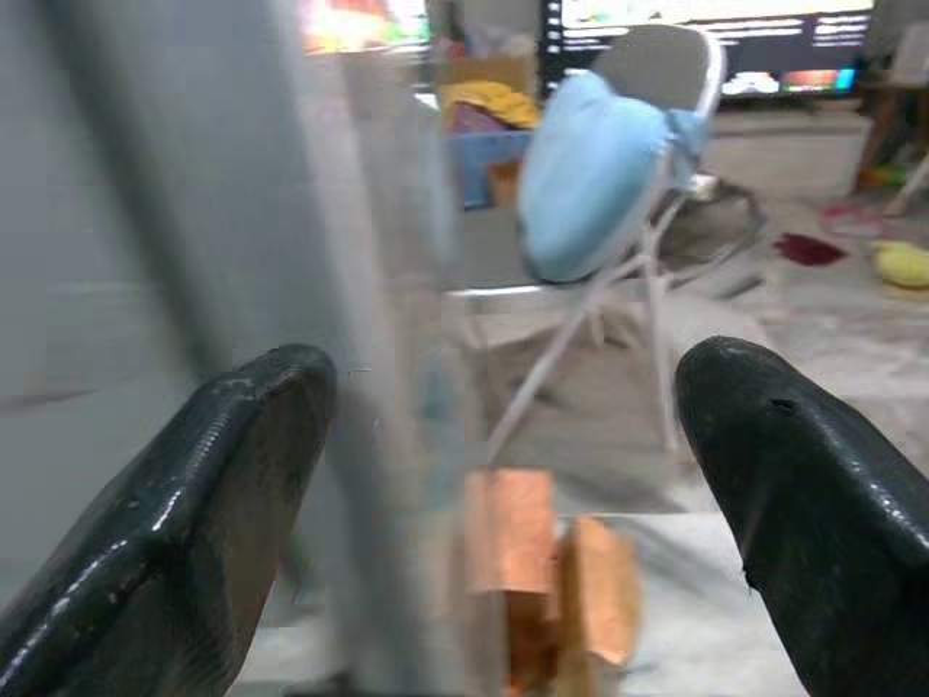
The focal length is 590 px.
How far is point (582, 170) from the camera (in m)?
0.892
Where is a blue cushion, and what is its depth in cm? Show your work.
Pixel: (591, 163)
Endpoints: (527, 257), (642, 101)
Apparent size = sqrt((642 - 527)^2 + (257 - 101)^2) = 194 px
Physical size ≈ 28.0 cm
Distance from the camera = focal length * physical size / apparent size = 590 * 28.0 / 194 = 85.2 cm
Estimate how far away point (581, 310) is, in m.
0.955
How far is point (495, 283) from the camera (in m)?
0.944
